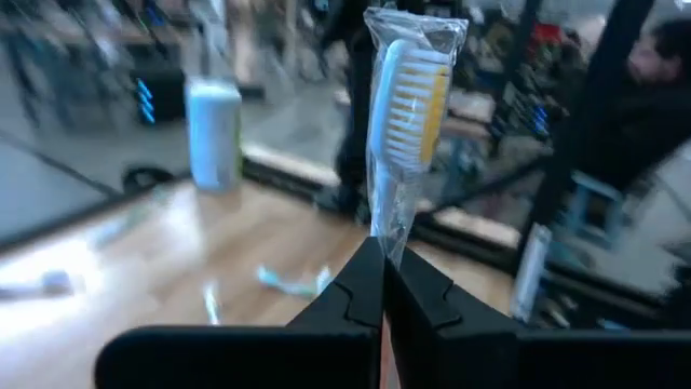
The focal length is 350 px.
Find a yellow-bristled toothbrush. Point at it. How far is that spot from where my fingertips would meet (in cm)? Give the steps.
Where the fingertips would meet: at (380, 258), depth ~ 11.0 cm
Yellow-bristled toothbrush: at (408, 104), depth ~ 9.3 cm
Ahead = object depth - fingertip depth = 9.3 - 11.0 = -1.7 cm
Right of the fingertips ~ 0.6 cm
Down from the fingertips ~ -4.4 cm
Distance = sqrt(ahead**2 + right**2 + down**2) = sqrt((-1.7)**2 + 0.6**2 + (-4.4)**2) = 4.8 cm
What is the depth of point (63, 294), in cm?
47.7
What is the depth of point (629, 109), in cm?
140.7
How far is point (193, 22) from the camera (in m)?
4.199
